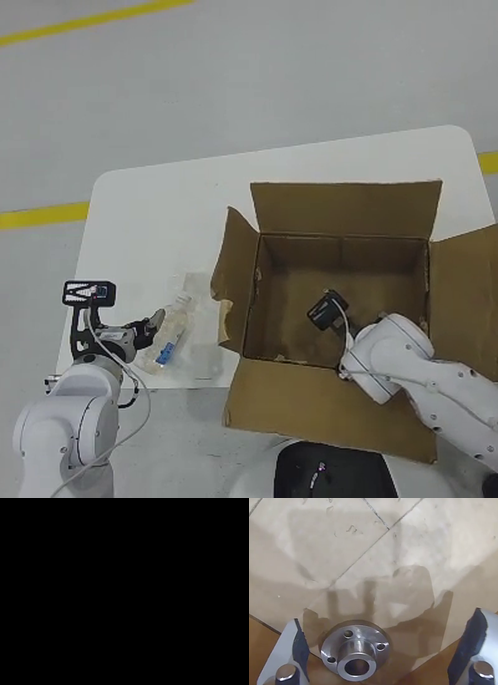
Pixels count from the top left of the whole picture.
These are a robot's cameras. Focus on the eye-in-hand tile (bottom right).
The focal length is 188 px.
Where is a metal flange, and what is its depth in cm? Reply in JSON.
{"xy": [356, 651], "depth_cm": 16.2}
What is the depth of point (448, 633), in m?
0.187
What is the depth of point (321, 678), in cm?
17.2
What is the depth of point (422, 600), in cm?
16.3
